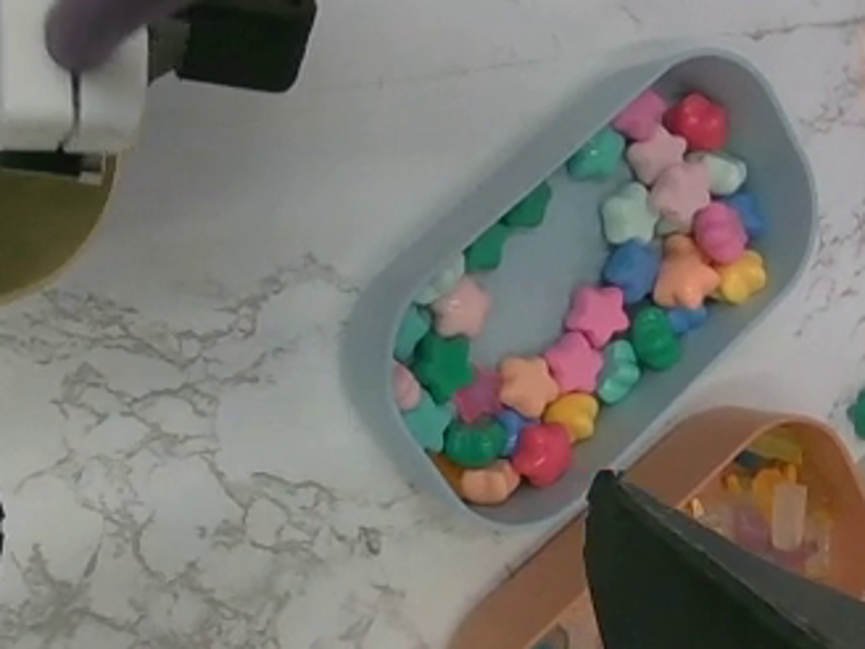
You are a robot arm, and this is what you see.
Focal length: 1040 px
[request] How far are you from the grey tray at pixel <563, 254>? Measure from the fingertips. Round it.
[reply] The fingertips are 11 inches from the grey tray at pixel <563, 254>.
